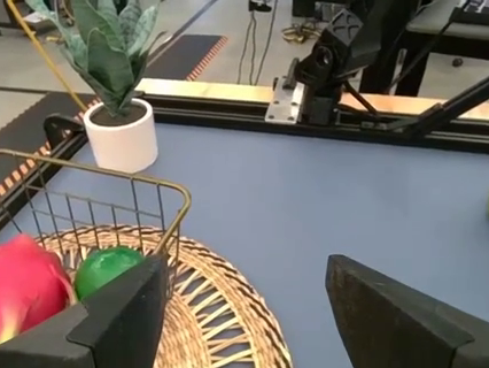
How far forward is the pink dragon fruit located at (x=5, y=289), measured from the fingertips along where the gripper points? Around 0.137 meters to go.
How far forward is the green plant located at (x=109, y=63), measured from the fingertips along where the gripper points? Around 0.361 meters to go.
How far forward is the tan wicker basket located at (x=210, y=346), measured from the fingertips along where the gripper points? Around 0.163 meters to go.
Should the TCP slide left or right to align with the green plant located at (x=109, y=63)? Going by the photo, left.
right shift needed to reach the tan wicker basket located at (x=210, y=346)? Nope.
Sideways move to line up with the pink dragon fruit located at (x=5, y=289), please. For the pink dragon fruit located at (x=5, y=289): 0.163 meters to the left.
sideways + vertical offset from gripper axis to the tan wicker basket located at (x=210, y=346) To line the gripper up with the tan wicker basket located at (x=210, y=346) in its own frame, it should move 0.013 meters to the left and 0.163 meters down.
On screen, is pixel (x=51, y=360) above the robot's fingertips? Nope.
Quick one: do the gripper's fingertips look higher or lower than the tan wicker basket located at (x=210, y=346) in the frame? In the frame, the gripper's fingertips appear higher than the tan wicker basket located at (x=210, y=346).
